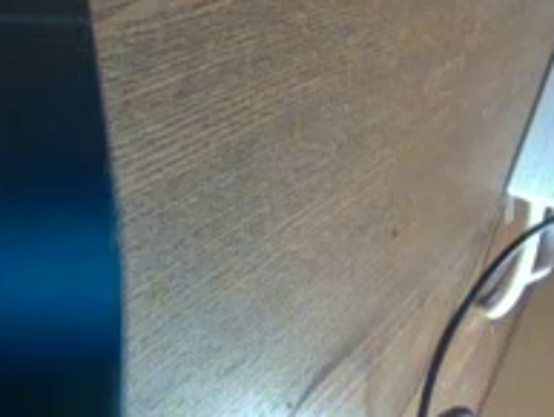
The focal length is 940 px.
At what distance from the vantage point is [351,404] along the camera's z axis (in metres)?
0.344

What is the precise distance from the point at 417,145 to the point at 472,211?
13.6 centimetres

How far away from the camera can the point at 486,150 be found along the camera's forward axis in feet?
1.328

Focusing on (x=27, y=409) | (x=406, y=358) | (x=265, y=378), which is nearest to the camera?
(x=27, y=409)

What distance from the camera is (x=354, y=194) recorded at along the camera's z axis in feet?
0.827

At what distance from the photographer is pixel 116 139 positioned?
13.3cm

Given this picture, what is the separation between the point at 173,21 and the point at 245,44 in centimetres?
2.6

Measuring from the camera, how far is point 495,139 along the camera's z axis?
0.410 m

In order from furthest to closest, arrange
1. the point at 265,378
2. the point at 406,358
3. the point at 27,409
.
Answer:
the point at 406,358 > the point at 265,378 > the point at 27,409

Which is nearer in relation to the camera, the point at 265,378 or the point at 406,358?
the point at 265,378

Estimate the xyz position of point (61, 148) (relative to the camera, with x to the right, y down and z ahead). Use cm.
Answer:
(-1.4, -0.4, 5.9)

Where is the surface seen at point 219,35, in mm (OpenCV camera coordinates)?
(-10, -27, 153)

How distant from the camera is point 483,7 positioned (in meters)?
0.308

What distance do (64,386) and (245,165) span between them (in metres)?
0.129

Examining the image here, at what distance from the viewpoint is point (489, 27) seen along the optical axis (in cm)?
32.6

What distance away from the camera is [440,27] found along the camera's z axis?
0.892 ft

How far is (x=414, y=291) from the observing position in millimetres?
377

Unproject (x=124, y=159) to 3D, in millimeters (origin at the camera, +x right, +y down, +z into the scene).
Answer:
(-22, -7, 137)

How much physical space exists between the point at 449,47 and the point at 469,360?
15.62 inches

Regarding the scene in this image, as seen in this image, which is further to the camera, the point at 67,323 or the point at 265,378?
the point at 265,378

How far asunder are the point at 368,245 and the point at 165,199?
14.0cm
